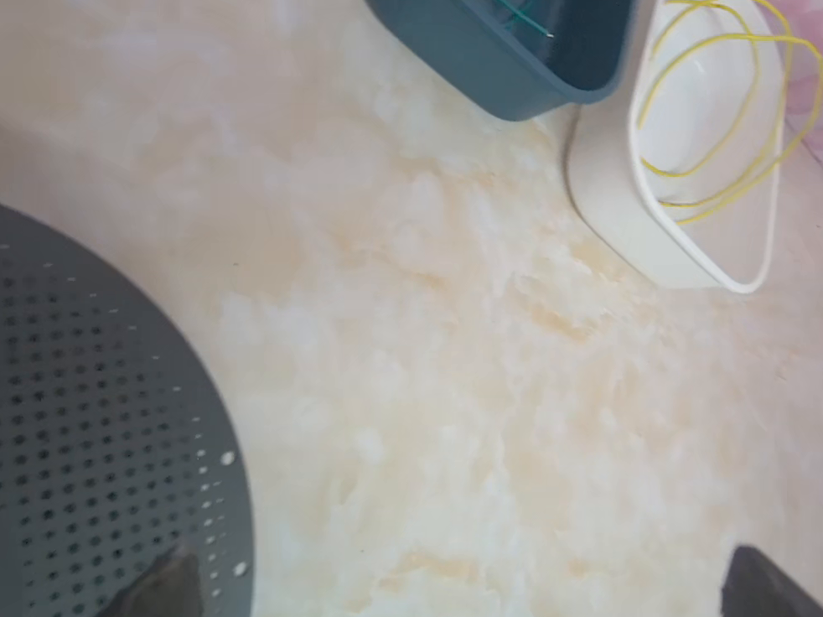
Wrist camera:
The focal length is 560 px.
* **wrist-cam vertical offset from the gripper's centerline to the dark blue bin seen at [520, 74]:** Up 1.4 inches
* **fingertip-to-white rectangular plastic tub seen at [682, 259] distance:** 11.8 inches
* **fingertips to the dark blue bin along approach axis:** 9.5 inches
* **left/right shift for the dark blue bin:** Right 1.4 inches
